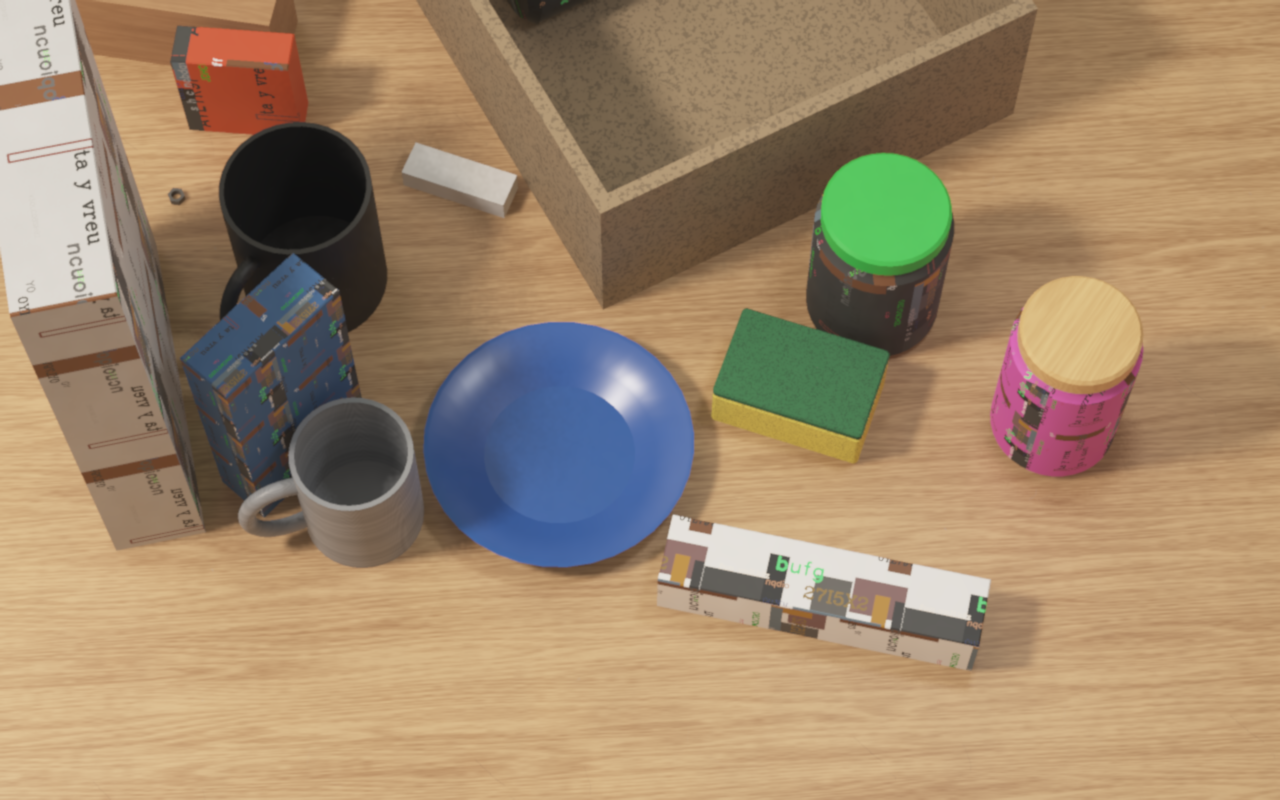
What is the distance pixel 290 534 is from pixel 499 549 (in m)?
0.129

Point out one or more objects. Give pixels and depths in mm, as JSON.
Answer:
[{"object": "box", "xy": [89, 279], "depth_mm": 1341}, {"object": "mug", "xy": [302, 210], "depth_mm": 1690}]

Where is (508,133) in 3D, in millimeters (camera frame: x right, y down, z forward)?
(-83, -168, 1696)

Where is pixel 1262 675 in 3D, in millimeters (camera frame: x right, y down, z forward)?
(363, 161, 1568)

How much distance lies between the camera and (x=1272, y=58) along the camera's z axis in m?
1.754

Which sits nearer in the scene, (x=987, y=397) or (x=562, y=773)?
(x=562, y=773)

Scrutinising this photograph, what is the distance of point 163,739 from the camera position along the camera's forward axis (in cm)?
155.1

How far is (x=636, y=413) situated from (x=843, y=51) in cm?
29.6

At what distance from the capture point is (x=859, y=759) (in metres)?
1.546

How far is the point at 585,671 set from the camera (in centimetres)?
156.9

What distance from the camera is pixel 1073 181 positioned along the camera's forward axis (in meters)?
1.714

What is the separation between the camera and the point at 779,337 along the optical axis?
5.313 feet

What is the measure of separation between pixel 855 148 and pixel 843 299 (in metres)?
0.115

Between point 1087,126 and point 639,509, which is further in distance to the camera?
point 1087,126

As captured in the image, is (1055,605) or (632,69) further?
(632,69)

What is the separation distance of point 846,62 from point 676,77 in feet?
0.365

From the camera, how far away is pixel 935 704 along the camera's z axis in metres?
1.560

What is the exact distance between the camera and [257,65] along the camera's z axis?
1656mm
